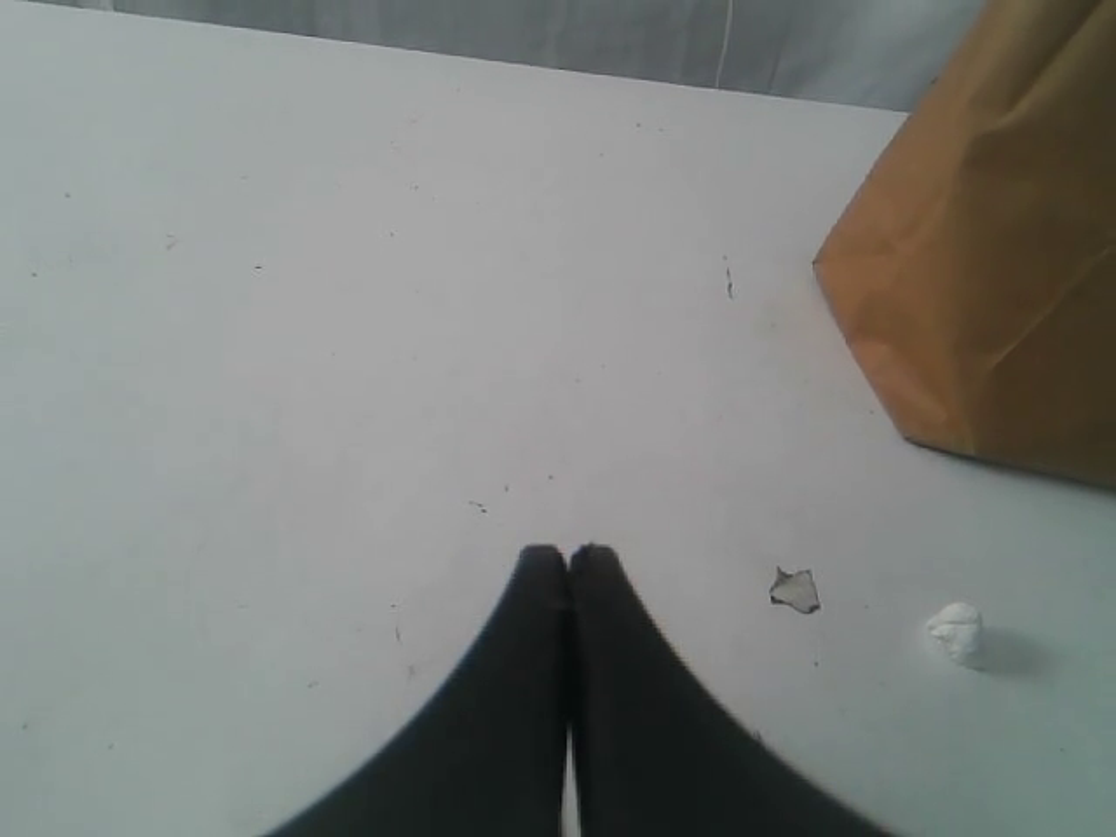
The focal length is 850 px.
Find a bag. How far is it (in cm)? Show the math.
Location: (966, 265)
Endpoints: (965, 40), (965, 454)
Size in the image = 454 - 40 = 414 px
True size ≈ 19.1 cm
Distance from the camera = focal length * true size / size in the image = 850 * 19.1 / 414 = 39.2 cm
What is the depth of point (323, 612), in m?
0.338
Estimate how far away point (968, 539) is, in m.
0.393
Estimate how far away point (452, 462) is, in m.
0.398
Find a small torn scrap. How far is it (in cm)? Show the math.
Location: (792, 588)
Endpoints: (771, 588), (816, 593)
Size in the image = sqrt((816 - 771)^2 + (593 - 588)^2) = 45 px
True size ≈ 1.9 cm
Distance from the camera = focal length * true size / size in the image = 850 * 1.9 / 45 = 35.9 cm
